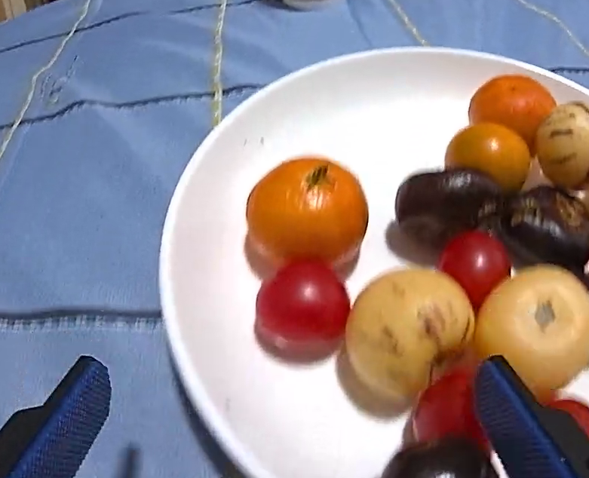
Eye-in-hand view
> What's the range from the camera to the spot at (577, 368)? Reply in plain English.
Maybe 121 millimetres.
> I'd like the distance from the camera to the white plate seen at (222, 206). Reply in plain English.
About 188 millimetres.
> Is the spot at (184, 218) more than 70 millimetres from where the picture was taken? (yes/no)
Yes
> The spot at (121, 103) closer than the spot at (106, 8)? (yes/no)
Yes
